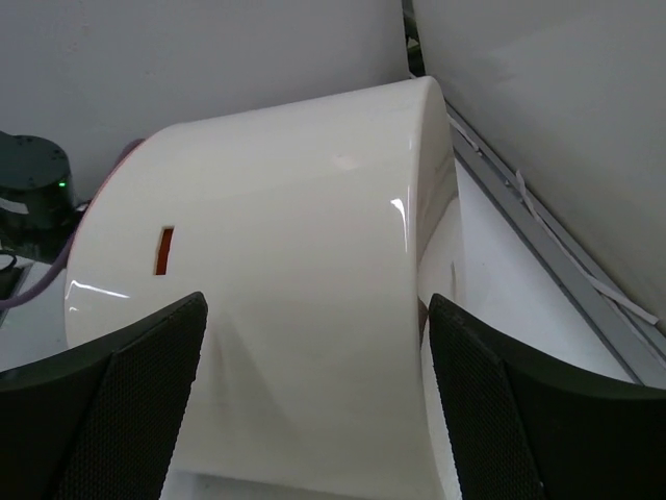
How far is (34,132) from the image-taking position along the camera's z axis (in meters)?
0.768

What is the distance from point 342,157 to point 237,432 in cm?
12.7

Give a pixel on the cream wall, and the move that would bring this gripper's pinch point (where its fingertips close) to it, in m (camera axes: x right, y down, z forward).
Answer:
[291, 281], offset (-0.010, -0.007, 0.010)

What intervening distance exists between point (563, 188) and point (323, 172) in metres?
0.356

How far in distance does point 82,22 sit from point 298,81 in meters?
0.366

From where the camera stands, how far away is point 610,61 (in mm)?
305

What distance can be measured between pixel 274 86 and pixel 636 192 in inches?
25.15

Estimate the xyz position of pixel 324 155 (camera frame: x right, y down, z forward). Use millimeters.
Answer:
(-4, -44, 178)

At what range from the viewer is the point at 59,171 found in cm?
32.0

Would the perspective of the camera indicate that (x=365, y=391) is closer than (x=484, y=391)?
No

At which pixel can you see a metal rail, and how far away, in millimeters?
[541,240], 440 millimeters

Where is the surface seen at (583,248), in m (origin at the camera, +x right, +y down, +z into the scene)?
(0.262, -0.008, 0.423)

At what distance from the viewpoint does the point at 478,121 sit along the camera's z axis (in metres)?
0.587

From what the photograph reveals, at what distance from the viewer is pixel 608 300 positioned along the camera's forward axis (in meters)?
0.372

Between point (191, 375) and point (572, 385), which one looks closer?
point (572, 385)

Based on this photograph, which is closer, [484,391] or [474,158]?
[484,391]

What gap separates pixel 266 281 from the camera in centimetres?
16.3

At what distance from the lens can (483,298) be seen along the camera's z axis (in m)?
0.399

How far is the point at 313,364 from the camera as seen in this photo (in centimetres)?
15.7
